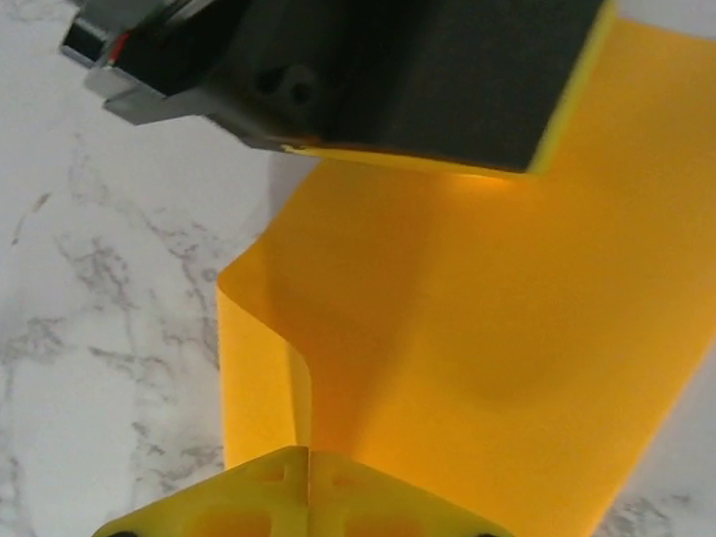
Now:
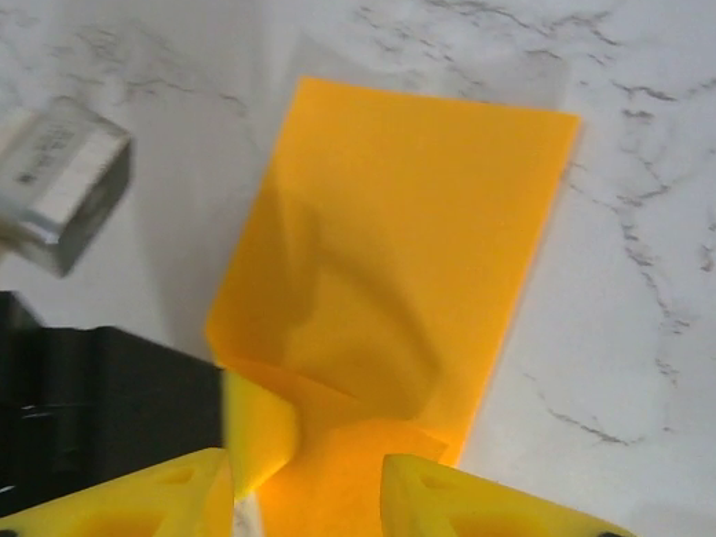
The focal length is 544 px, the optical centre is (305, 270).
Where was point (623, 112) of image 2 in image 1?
out of view
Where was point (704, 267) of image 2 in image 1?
out of view
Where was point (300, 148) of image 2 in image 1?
hidden
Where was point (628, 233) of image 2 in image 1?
out of view
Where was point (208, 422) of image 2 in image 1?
moved
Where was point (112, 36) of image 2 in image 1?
out of view
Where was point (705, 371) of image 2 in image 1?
out of view
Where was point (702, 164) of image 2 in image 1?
out of view
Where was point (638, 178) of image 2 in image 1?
out of view
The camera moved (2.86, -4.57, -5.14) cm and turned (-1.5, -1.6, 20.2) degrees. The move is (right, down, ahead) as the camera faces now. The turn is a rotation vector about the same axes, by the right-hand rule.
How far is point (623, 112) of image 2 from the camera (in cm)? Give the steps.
In image 1: out of view, so can't triangulate
Depth ≈ 15.0 cm
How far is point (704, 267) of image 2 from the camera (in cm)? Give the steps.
In image 1: out of view, so can't triangulate
Depth ≈ 13.3 cm
